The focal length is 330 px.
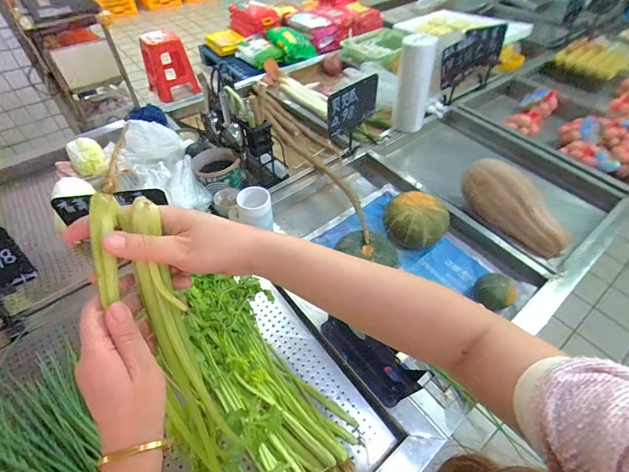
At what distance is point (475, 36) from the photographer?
102.9cm

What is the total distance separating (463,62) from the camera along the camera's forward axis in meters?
1.042

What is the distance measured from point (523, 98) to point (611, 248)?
650 millimetres

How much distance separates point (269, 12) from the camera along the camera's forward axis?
2.007 meters

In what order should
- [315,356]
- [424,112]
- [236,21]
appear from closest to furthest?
[315,356], [424,112], [236,21]

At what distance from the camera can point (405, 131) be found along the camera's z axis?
3.482ft

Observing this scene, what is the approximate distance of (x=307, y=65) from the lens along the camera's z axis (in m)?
1.403

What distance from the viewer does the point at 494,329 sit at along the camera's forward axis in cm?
29.7

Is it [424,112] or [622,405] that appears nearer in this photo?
[622,405]

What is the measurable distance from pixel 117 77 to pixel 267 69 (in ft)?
3.474

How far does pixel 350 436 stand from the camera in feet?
2.024

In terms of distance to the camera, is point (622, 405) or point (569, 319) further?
point (569, 319)

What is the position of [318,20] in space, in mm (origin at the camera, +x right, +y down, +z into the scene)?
(25, -1286, 1990)

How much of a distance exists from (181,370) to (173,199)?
0.592m

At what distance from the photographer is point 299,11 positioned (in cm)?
203.8

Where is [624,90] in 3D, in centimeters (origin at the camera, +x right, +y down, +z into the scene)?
(87.8, -41.3, 94.7)

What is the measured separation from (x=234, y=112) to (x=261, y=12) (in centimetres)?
152.9

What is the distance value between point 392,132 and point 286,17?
1.421 meters

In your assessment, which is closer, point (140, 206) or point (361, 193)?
point (140, 206)

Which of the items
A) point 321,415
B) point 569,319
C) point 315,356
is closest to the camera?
point 321,415

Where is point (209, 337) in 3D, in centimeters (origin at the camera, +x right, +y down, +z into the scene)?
(-21.1, 20.4, 67.0)

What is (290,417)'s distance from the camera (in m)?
0.608

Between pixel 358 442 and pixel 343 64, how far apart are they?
1.276 meters
